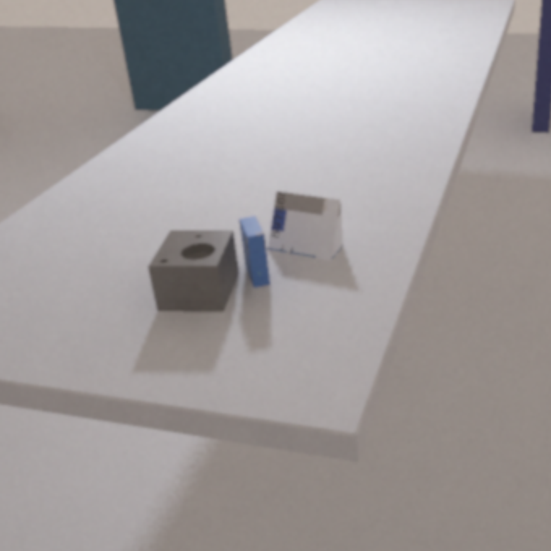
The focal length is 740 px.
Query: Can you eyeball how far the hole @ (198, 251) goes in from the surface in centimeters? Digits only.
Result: 1.0
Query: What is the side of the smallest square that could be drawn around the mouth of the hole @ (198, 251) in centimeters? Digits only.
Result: 3.3
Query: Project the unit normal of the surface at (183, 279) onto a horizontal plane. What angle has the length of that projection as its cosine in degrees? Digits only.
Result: 0
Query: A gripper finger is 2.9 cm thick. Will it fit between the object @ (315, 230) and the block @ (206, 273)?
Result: Yes.
